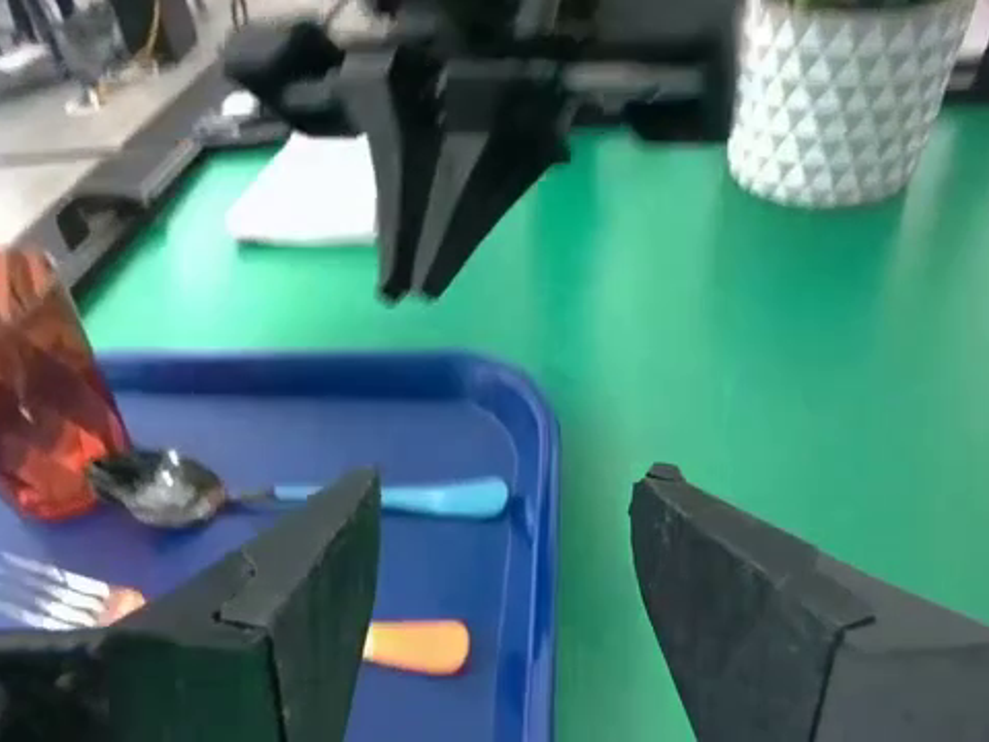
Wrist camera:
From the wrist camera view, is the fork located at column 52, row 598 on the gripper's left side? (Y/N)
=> Y
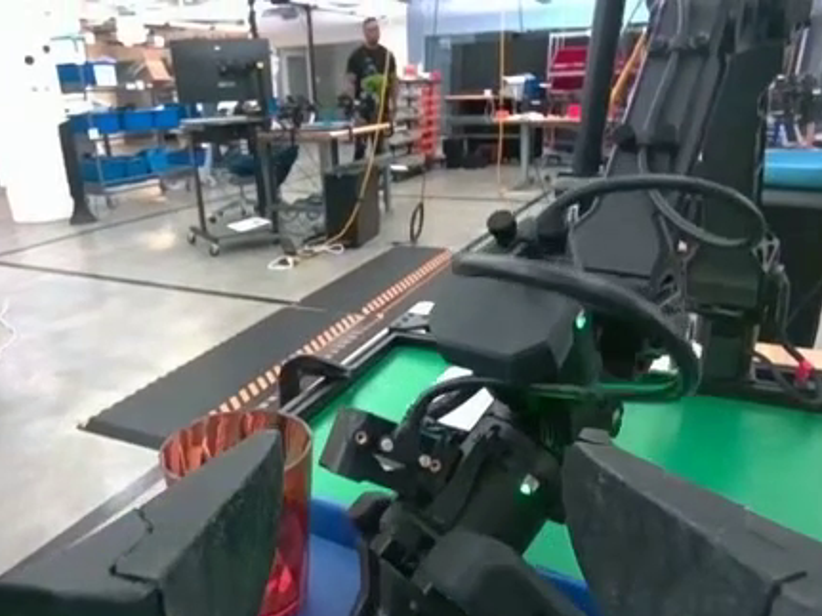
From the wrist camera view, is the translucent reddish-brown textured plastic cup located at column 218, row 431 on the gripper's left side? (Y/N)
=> Y
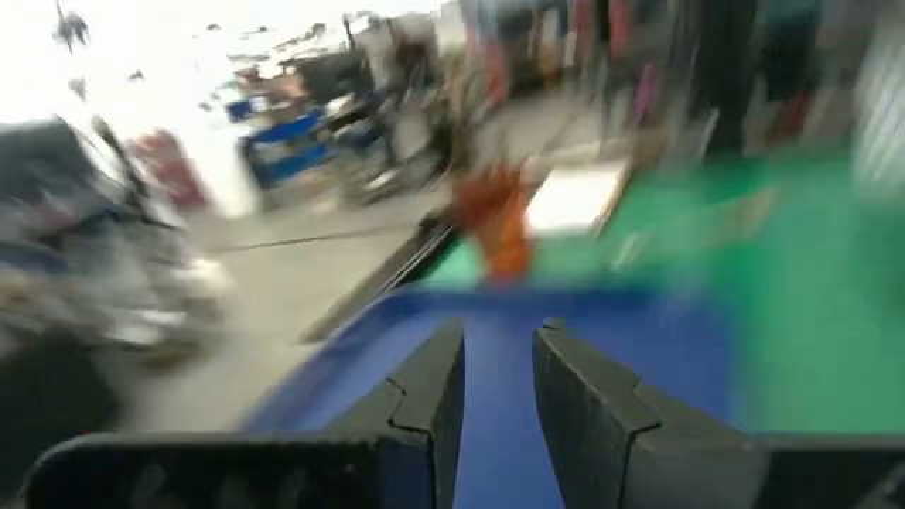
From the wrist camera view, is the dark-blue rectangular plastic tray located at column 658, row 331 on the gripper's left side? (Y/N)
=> N
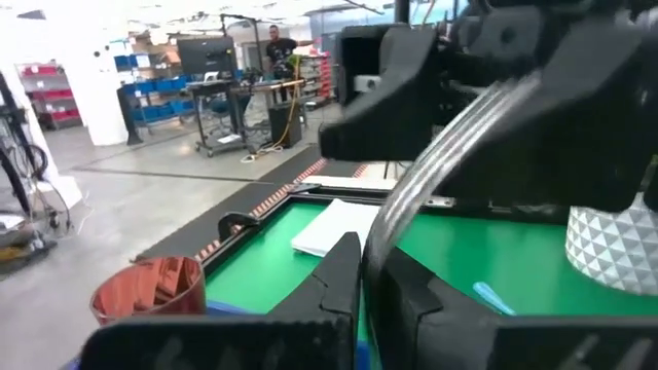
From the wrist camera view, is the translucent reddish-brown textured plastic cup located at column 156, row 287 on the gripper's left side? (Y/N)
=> Y
